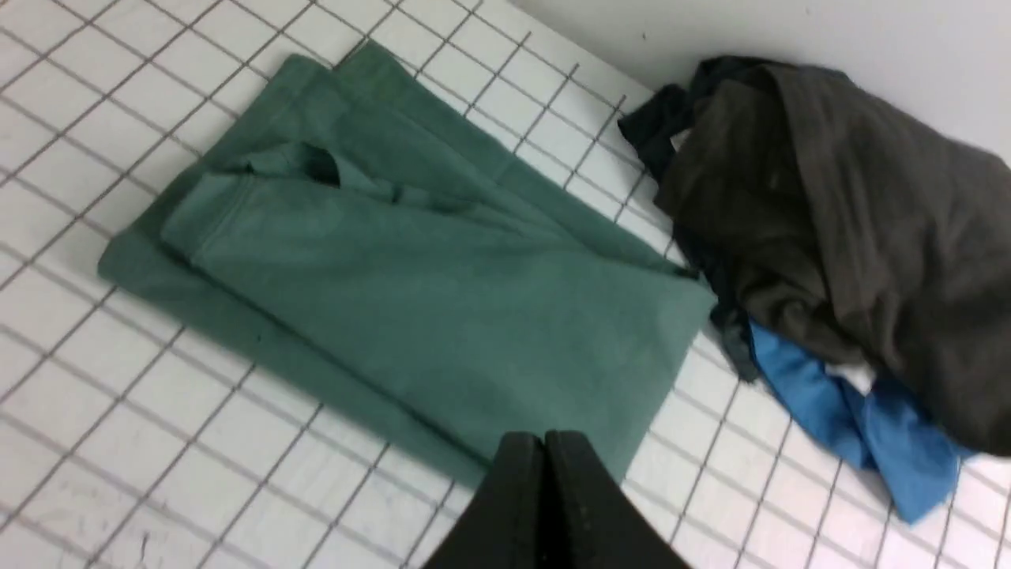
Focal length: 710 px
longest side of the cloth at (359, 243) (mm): 344
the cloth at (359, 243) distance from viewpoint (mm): 433
